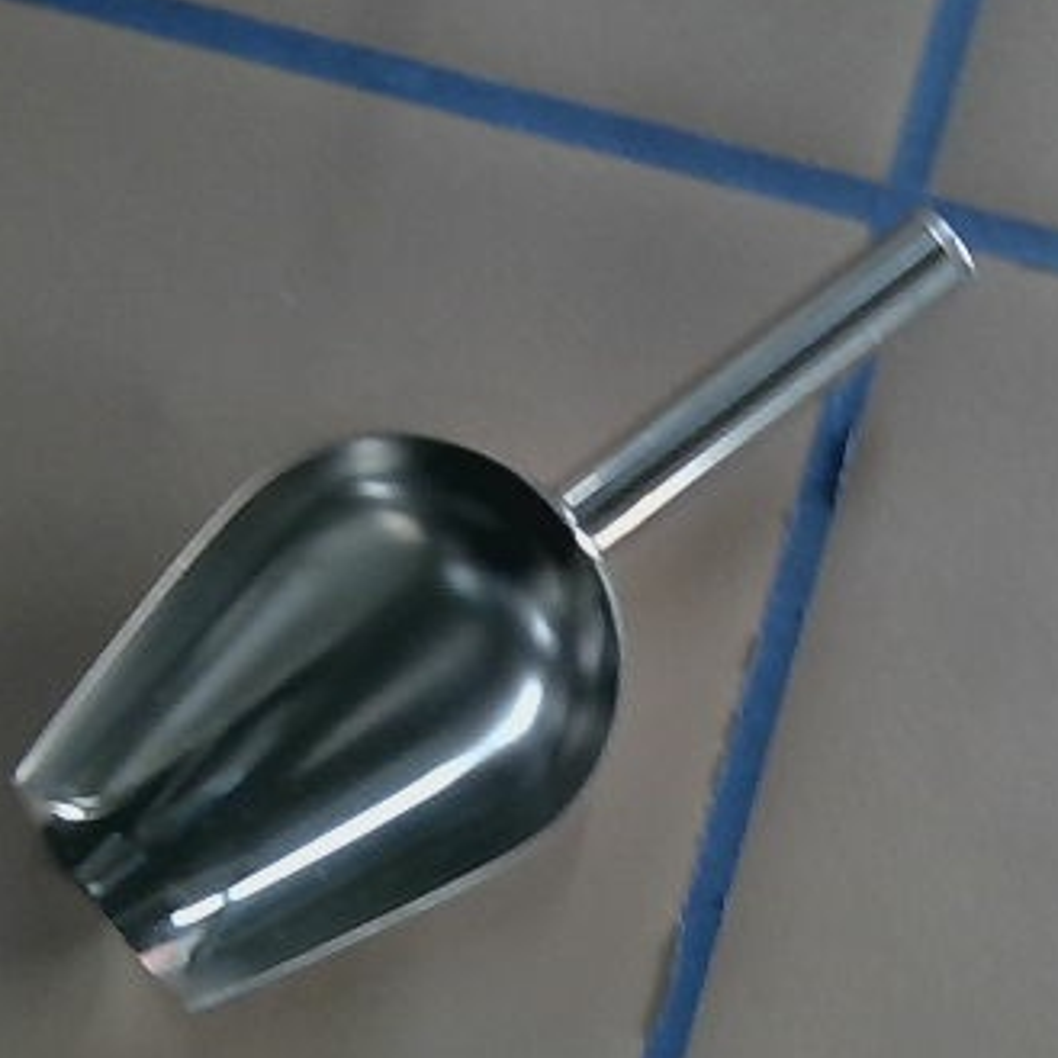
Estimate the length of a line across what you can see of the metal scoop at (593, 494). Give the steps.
Real size: about 23.3 cm
Edges: (97, 902), (932, 216)
Size in the image = sqrt((932 - 97)^2 + (902 - 216)^2) = 1081 px
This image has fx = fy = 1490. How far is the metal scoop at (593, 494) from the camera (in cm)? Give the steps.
Distance from the camera = focal length * real size / size in the image = 1490 * 23.3 / 1081 = 32.1 cm
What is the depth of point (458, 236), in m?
0.348
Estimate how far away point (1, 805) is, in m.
0.355
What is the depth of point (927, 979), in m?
0.357
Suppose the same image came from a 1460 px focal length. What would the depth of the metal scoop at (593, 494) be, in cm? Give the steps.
Distance from the camera = focal length * real size / size in the image = 1460 * 23.3 / 1081 = 31.5 cm
